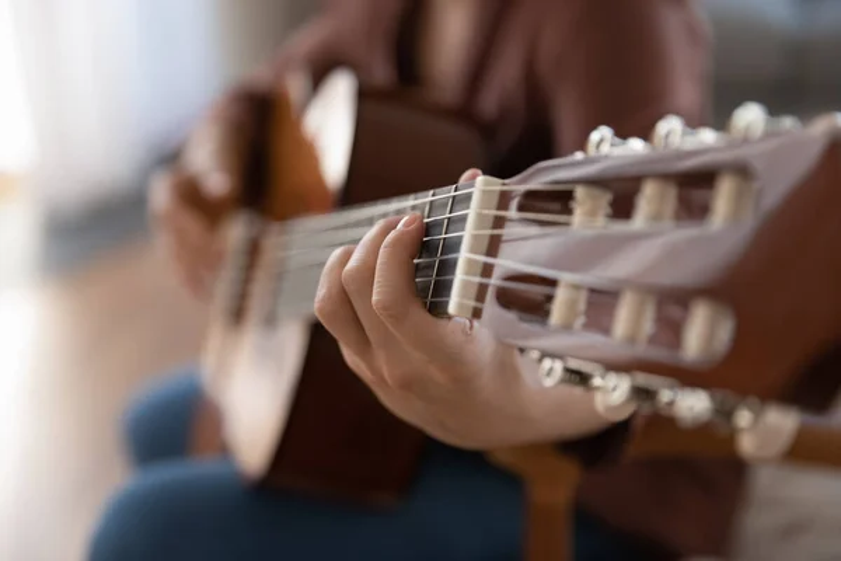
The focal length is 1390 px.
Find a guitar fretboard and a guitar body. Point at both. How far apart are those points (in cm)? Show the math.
Guitar fretboard: pixel (337, 230), depth: about 73.8 cm
Guitar body: pixel (302, 358), depth: about 78.9 cm
Offset in the image plane: about 7.4 cm
Depth offset = 78.9 - 73.8 = 5.1 cm
Distance = sqrt(offset in the image plane^2 + depth offset^2) = sqrt(7.4^2 + 5.1^2) = 9.0 cm
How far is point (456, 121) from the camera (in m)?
0.798
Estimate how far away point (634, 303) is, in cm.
48.8
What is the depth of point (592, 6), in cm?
74.0
